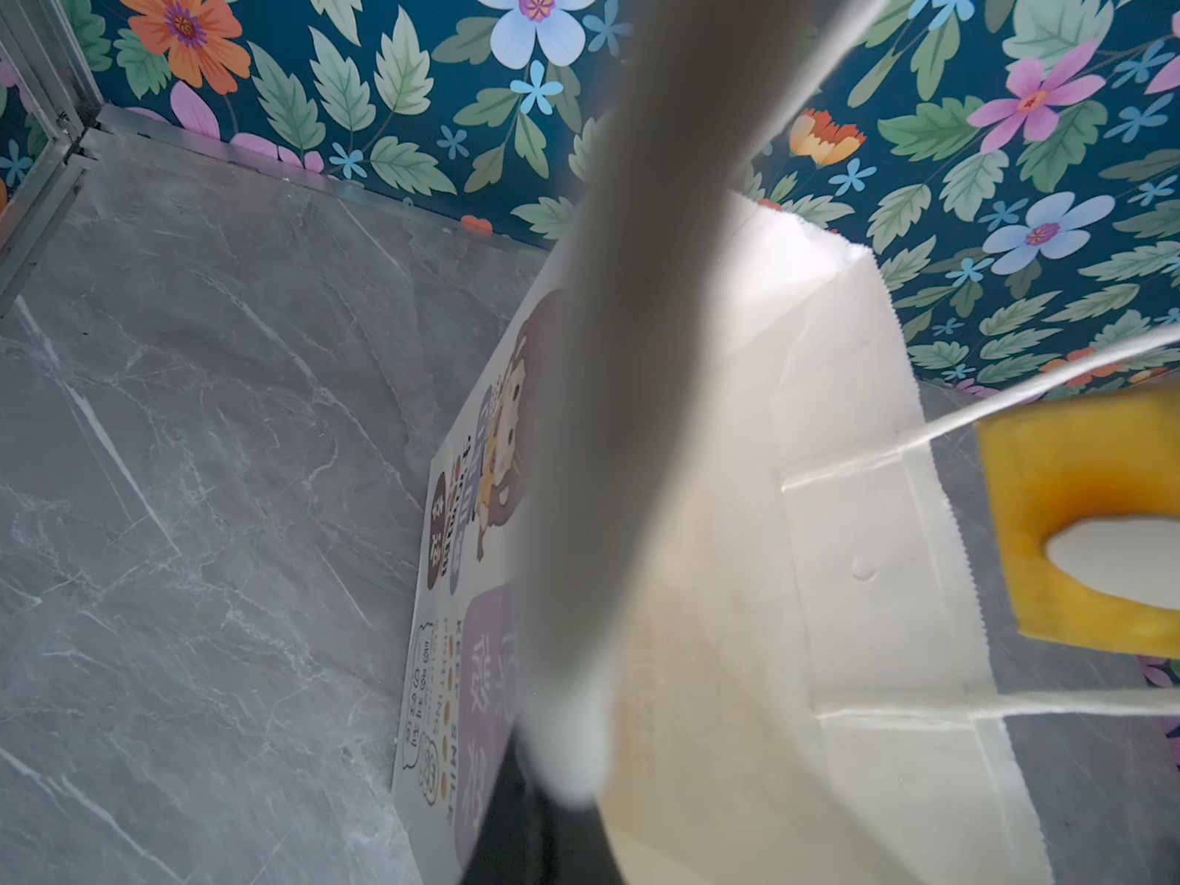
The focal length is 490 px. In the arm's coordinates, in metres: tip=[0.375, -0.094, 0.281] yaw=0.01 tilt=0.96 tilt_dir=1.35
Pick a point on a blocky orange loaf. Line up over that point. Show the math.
Blocky orange loaf: at (1131, 446)
Spot straight below the gripper: (465, 724)
Gap right in the picture ~ 0.215 m
Gap up in the picture ~ 0.080 m
Picture right, in the arm's axes = (cos(yaw), sin(yaw)) = (cos(0.01), sin(0.01)) = (1.000, 0.010)
Picture up, in the arm's axes = (-sin(yaw), cos(yaw)) = (-0.010, 1.000)
Move = gap right * picture right + gap up * picture up = 0.215 * (1.000, 0.010) + 0.080 * (-0.010, 1.000) = (0.214, 0.082) m
New position = tip + move = (0.375, -0.094) + (0.214, 0.082) = (0.589, -0.012) m
Distance to move = sqrt(0.214**2 + 0.082**2) = 0.229 m
Lined up to begin with (within 0.02 m)? 0.229 >= 0.02, so no
